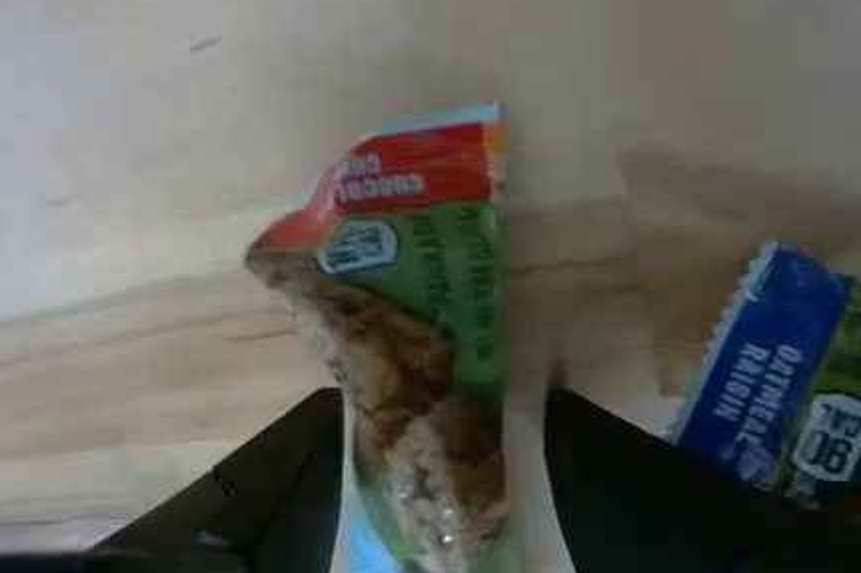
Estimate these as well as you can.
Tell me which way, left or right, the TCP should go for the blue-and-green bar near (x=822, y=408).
Right

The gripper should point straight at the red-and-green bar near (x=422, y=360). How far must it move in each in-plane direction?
Left by 5 mm / up by 15 mm

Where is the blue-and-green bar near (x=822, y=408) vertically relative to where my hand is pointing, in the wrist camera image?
Up by 15 mm

